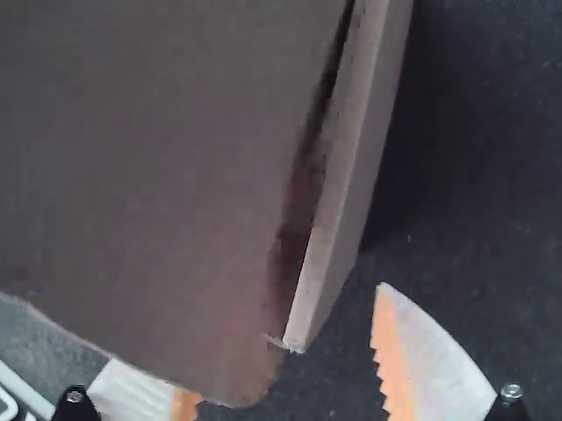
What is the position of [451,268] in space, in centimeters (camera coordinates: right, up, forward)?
(6.9, -2.0, 19.4)

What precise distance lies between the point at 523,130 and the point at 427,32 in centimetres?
5.6

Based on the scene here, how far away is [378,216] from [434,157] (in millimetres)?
34

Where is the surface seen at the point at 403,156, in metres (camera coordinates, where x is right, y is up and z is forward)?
(0.047, 0.026, 0.190)

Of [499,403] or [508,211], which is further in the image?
[508,211]

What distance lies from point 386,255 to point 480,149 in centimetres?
6.0

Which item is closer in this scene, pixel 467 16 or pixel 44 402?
pixel 467 16

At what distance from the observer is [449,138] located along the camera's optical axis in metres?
0.18

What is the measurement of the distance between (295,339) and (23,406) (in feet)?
1.03

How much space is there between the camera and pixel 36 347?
291 millimetres

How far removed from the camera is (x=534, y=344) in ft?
0.62

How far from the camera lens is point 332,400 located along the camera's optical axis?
0.741 ft

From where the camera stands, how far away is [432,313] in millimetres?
201

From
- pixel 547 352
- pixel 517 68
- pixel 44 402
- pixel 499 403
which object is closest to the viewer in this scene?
pixel 499 403

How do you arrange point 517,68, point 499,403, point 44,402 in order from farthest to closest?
point 44,402 → point 517,68 → point 499,403

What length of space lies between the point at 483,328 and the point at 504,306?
0.046ft

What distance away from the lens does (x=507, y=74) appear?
0.551 ft

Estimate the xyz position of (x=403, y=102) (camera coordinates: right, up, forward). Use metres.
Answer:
(0.046, 0.048, 0.184)

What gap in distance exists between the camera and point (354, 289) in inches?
8.23

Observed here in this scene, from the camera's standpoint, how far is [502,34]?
0.539 ft

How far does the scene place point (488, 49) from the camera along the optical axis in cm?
16.8

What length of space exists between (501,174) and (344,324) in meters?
0.10

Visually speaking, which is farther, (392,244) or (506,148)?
(392,244)
